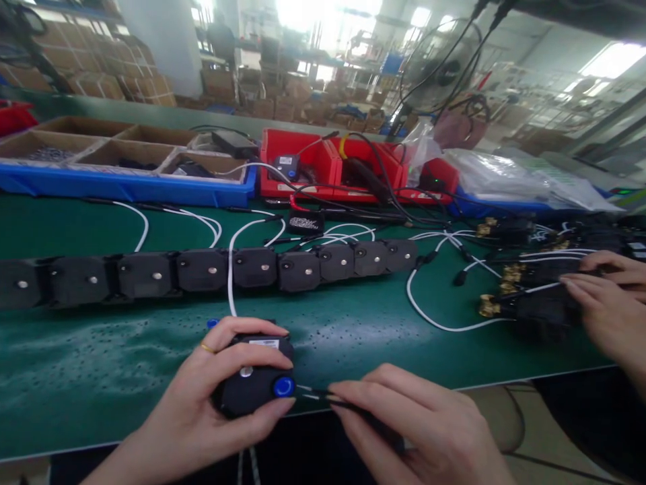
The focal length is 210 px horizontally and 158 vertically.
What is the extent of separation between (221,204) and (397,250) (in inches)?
13.34

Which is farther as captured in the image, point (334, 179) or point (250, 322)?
point (334, 179)

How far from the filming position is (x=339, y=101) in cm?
378.3

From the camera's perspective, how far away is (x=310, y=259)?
271 mm

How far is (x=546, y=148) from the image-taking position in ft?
2.927

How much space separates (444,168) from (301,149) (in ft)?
1.247

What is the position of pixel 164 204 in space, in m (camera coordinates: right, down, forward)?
(-0.295, -0.093, 0.381)

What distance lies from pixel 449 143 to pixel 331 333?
1.170 meters

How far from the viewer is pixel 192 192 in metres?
0.367

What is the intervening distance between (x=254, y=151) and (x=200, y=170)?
0.116 metres

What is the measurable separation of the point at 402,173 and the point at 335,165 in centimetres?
16.7

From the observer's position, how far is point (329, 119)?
3688mm

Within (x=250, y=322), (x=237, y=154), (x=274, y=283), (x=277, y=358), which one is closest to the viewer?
(x=277, y=358)

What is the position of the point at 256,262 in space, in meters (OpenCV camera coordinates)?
(-0.082, 0.033, 0.256)

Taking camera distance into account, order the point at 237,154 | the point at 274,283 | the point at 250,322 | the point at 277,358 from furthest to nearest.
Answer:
the point at 237,154 → the point at 274,283 → the point at 250,322 → the point at 277,358

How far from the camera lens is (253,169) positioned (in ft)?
1.376

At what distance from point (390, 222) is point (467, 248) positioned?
16.9 cm

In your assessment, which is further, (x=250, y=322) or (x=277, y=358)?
(x=250, y=322)

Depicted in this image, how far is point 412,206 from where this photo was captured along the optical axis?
0.537 m

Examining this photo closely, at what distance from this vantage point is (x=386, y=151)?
57.2 cm

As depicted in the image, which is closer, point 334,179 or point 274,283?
point 274,283

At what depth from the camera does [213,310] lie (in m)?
0.264

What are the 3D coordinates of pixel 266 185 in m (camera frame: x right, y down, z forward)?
(-0.116, -0.153, 0.429)
